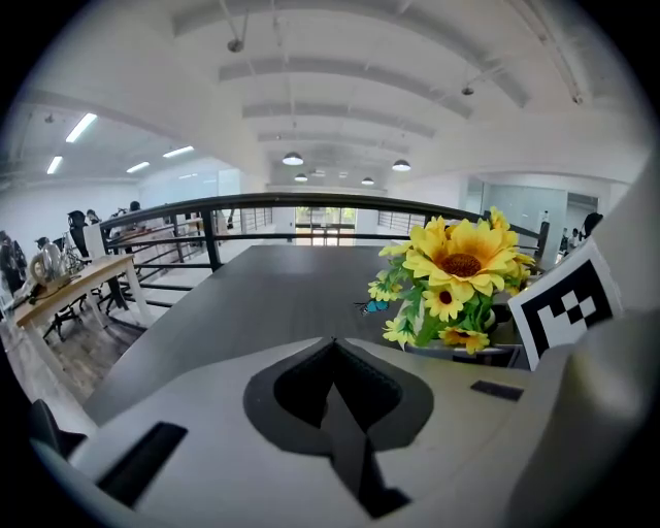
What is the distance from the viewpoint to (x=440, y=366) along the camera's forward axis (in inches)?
2.42

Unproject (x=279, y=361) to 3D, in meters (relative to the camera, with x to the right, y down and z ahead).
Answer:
(-0.028, 0.054, 0.074)

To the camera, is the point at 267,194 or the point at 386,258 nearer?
the point at 386,258

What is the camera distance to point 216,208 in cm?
72.9

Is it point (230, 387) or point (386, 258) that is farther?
point (386, 258)

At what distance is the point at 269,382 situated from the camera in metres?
0.056

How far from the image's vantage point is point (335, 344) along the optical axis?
3.92 inches

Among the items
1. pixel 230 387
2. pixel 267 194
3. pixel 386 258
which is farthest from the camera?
pixel 267 194

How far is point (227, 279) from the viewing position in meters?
0.387

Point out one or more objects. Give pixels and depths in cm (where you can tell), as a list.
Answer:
- black railing (206, 222): 74.6 cm
- flowers (455, 278)

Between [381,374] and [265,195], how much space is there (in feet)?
2.910

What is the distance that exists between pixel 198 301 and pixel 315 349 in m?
0.343

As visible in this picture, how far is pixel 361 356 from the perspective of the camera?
8.2cm

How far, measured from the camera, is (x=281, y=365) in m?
0.070

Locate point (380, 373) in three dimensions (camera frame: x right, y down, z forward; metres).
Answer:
(0.024, 0.056, 0.066)

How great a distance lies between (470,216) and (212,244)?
1.815m

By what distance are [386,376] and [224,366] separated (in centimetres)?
8.2

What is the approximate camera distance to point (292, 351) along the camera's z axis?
8.7 cm
